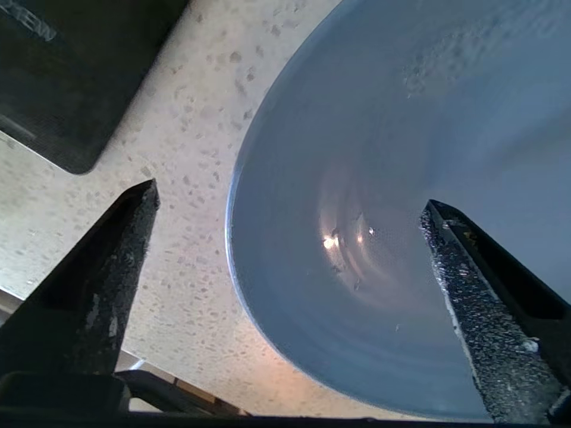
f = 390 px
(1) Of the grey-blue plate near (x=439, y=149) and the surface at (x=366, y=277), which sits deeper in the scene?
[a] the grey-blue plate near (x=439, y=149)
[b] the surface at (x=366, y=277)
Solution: b
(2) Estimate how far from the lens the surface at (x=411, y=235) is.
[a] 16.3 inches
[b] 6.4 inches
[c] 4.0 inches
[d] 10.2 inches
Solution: b
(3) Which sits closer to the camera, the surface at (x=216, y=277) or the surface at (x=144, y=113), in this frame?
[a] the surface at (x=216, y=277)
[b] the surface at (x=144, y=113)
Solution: b
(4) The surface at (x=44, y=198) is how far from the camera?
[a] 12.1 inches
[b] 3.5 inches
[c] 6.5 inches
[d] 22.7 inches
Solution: c
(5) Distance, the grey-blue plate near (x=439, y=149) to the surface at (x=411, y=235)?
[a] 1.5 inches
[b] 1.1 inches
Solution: a
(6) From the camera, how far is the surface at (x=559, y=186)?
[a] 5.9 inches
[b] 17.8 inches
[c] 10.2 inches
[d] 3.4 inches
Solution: a
